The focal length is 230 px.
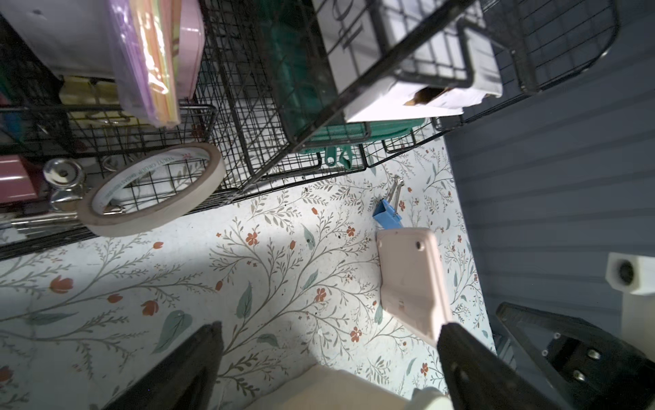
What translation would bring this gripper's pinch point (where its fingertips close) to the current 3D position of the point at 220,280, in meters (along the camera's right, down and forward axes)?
(-0.101, 0.016, 0.122)

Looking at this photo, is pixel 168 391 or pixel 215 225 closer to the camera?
pixel 168 391

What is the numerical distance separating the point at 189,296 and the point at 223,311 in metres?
0.03

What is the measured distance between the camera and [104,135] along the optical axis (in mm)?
181

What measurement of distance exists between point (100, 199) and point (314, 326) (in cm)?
22.4

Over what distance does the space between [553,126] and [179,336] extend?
0.66 m

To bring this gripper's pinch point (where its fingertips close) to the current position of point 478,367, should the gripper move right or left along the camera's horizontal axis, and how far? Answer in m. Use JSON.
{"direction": "right", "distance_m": 0.047}

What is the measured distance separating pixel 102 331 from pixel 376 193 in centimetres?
32.7

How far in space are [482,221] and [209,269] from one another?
0.60 meters

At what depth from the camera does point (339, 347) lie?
282mm

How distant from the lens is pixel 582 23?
39.2 cm

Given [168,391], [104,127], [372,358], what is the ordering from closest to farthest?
[168,391]
[104,127]
[372,358]

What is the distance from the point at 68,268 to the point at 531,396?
0.847ft

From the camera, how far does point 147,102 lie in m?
0.10

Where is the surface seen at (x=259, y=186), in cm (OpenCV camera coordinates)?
(-7.4, -1.9, 25.2)

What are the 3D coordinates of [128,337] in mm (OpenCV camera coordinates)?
(-152, 95, 175)

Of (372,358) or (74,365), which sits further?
(372,358)

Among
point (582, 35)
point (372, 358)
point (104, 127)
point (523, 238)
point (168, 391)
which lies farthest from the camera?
point (523, 238)

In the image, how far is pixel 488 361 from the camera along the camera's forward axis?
0.07 m

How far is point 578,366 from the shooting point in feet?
0.61

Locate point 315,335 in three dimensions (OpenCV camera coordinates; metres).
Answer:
(-0.013, 0.141, 0.265)

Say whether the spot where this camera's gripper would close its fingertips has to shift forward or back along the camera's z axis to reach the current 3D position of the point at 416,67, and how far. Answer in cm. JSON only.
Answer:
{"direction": "back", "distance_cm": 2.1}

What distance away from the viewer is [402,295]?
296mm

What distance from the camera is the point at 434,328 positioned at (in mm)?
247

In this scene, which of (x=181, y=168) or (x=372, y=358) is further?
(x=372, y=358)

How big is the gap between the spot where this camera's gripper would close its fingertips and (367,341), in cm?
25.1

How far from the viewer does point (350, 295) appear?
302 mm
